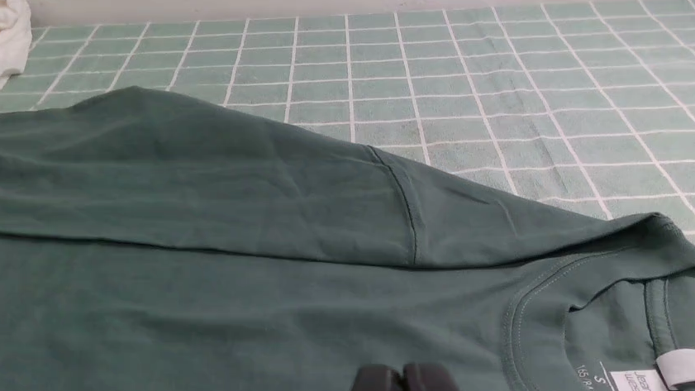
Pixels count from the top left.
nearer the camera, the spot at [274, 311] or the spot at [197, 118]	The spot at [274, 311]
the spot at [186, 363] camera depth	33.8 centimetres
depth to the spot at [190, 75]	63.7 centimetres
estimated depth of the spot at [197, 348]	34.6 centimetres
the spot at [274, 311] to the spot at [197, 118] dist	19.2 centimetres
deeper object, the spot at [374, 150] vs the spot at [363, 321]	The spot at [374, 150]
Euclidean distance the spot at [197, 348] to the spot at [186, 363]	1.0 centimetres
